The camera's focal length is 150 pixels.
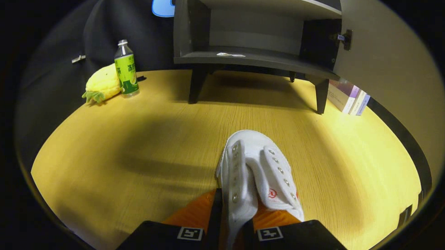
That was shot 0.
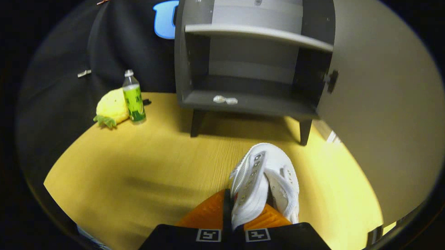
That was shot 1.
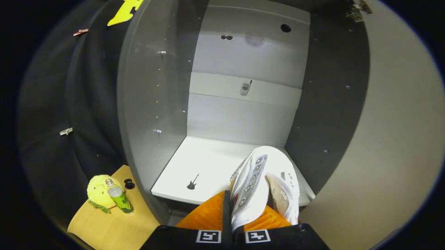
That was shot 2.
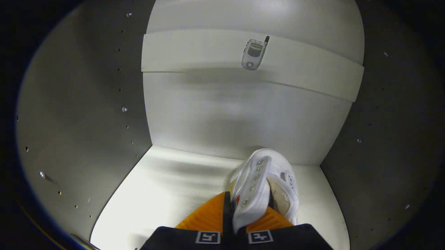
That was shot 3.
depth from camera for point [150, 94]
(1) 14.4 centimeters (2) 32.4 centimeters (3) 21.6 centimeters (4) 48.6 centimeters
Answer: 3
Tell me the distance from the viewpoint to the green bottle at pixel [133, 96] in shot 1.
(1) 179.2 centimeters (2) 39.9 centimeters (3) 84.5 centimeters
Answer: 2
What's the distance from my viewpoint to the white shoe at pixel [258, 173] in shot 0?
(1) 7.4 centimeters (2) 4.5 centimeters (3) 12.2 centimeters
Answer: 3
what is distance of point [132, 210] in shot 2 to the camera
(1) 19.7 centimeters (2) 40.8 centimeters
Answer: 2
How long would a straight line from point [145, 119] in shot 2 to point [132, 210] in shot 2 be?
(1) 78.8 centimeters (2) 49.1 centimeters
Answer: 2
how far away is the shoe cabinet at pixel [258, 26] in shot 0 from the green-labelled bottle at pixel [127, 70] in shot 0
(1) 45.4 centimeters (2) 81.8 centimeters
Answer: 1
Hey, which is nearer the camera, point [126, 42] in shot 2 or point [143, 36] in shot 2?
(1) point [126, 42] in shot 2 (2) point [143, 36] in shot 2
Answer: 1
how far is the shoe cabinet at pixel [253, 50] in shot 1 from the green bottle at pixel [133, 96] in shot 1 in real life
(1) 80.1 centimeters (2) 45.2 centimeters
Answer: 2
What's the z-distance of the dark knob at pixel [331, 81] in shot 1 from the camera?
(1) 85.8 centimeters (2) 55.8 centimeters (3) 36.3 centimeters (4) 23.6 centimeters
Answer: 4
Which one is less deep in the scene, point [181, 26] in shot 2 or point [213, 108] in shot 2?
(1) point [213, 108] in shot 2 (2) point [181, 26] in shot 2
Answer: 2
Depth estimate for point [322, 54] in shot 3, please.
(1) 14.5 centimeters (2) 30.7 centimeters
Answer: 1
